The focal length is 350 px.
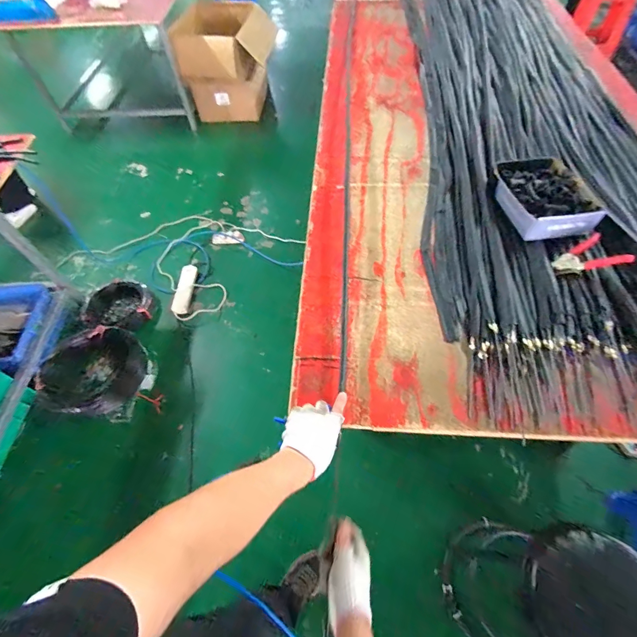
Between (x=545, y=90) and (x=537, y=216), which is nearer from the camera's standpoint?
(x=537, y=216)

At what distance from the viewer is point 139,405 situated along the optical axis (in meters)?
1.522

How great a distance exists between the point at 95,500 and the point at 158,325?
0.765 metres

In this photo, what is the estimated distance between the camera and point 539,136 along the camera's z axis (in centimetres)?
117.0

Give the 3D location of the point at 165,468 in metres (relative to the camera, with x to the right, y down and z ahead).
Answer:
(-0.619, 0.607, 1.409)

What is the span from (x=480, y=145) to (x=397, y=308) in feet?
2.437

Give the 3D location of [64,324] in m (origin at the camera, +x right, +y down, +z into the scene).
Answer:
(-1.232, 0.031, 1.686)

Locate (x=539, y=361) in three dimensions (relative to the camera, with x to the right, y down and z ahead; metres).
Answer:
(0.459, 0.089, 0.722)

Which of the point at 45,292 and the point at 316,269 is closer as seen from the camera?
the point at 316,269

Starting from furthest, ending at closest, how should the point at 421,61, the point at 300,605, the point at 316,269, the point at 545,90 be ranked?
the point at 421,61 → the point at 545,90 → the point at 300,605 → the point at 316,269

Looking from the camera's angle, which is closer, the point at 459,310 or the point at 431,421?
the point at 431,421

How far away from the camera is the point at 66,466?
4.578 feet

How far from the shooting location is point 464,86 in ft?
4.610

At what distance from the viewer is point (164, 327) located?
5.626 feet

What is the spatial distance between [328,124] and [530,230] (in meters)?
0.850

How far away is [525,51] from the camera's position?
1.501m

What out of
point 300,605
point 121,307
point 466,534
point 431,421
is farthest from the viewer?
point 121,307

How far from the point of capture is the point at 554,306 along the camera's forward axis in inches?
30.62

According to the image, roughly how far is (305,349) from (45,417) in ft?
4.381

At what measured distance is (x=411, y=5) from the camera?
1.870 meters

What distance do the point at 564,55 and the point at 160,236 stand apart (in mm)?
2142

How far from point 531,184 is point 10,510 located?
2064 millimetres

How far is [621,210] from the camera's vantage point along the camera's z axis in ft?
3.108
